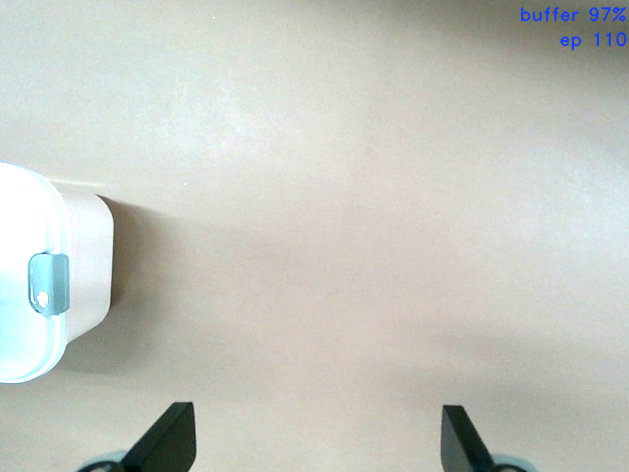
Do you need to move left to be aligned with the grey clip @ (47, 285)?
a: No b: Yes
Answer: b
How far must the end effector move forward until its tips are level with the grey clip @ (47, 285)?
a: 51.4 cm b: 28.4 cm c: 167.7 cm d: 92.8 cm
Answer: b
